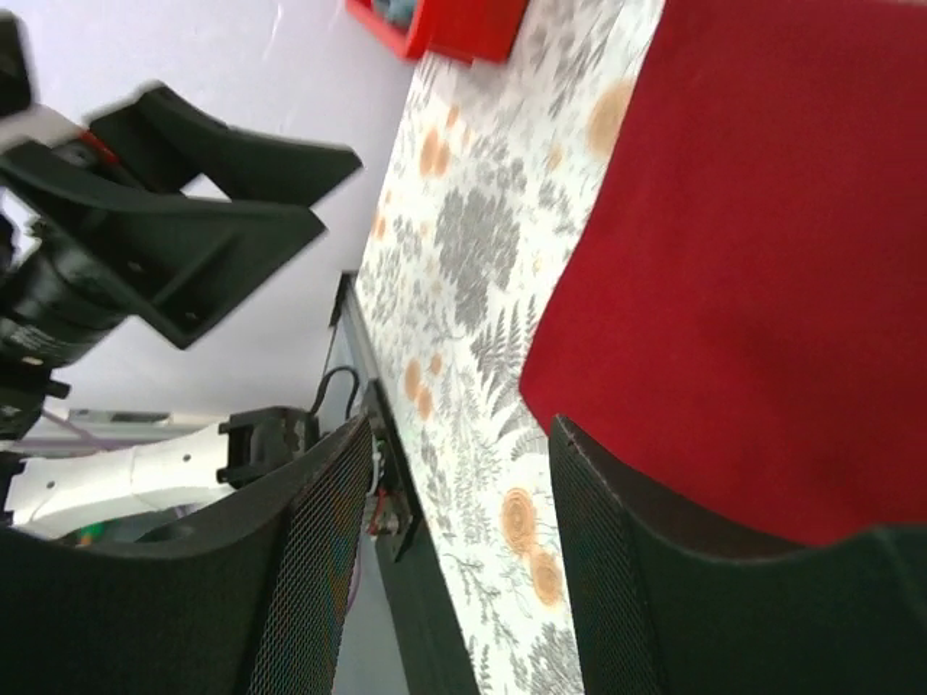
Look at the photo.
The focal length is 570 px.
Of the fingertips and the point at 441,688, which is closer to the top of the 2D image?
the fingertips
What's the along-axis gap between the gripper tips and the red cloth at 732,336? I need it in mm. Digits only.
52
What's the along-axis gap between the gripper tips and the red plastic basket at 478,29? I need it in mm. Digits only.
341
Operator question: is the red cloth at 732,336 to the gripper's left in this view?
no
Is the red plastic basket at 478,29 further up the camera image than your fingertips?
yes
